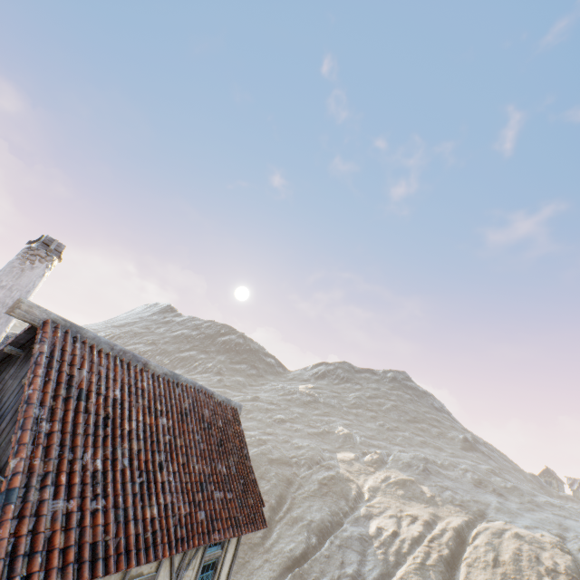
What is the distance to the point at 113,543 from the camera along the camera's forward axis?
4.33 metres

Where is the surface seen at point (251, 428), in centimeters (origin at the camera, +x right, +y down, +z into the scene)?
(-713, 2560, 5372)

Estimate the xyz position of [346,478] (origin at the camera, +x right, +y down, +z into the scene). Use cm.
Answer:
(800, 2655, 4094)

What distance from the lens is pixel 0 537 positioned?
3.21m

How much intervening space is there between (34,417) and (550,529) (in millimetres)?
55847

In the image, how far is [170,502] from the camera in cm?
579

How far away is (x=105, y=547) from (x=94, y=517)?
44cm

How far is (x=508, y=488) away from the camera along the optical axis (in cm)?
5031

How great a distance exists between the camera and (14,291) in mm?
6664

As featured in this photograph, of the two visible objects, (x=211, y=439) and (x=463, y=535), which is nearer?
(x=211, y=439)

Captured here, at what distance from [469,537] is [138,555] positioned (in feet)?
137

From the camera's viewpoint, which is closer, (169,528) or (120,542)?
(120,542)

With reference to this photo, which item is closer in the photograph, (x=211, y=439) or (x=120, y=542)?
(x=120, y=542)

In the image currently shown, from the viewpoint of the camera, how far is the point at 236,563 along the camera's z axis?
24.3m

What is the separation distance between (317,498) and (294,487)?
3.39 metres

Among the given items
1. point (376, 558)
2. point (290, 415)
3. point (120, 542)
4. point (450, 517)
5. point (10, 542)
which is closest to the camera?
point (10, 542)

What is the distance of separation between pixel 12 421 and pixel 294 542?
31.7m

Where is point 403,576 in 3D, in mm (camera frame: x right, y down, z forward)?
(9658, 24356, 24625)

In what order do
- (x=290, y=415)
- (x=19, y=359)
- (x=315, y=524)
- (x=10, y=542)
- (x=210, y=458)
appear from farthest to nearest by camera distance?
1. (x=290, y=415)
2. (x=315, y=524)
3. (x=210, y=458)
4. (x=19, y=359)
5. (x=10, y=542)

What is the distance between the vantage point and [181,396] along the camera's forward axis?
8.02 m

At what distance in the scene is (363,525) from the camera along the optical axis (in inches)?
1219

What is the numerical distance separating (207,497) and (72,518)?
3616 mm

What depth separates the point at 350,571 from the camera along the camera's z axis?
80.7 ft
